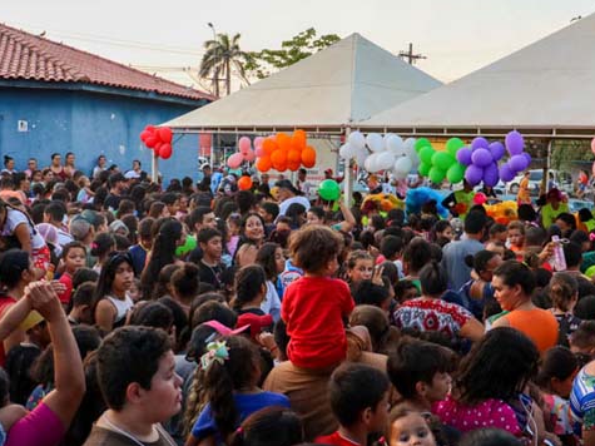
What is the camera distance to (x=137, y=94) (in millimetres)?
20507

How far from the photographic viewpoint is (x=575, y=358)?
380 centimetres

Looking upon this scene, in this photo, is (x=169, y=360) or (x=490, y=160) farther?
(x=490, y=160)

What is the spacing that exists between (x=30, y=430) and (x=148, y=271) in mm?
3520

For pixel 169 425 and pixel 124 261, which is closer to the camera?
pixel 169 425

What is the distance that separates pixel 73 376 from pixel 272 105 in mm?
13725

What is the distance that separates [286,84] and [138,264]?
10.4 meters

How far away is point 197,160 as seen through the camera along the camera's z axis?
23145 mm

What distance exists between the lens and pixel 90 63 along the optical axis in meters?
22.7

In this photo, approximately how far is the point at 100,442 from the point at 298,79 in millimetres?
14265

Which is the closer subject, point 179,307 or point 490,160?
point 179,307

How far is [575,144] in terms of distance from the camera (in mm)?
36074

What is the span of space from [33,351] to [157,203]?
4.65 m

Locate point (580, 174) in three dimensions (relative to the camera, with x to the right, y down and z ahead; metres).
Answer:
(9.65, -1.64, 26.41)

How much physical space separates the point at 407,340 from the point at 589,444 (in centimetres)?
90

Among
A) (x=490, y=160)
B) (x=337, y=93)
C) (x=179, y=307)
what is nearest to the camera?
(x=179, y=307)

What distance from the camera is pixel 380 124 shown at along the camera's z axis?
44.2 ft

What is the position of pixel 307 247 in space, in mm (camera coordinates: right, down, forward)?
(48, 118, 3754)

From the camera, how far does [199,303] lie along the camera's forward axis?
4434 mm

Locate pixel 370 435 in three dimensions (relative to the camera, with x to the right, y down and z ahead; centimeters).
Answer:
(31, 92, 335)

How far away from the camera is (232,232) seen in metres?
7.86

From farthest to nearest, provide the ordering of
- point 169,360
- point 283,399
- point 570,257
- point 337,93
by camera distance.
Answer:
point 337,93 → point 570,257 → point 283,399 → point 169,360

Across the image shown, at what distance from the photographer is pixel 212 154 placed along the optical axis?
118ft
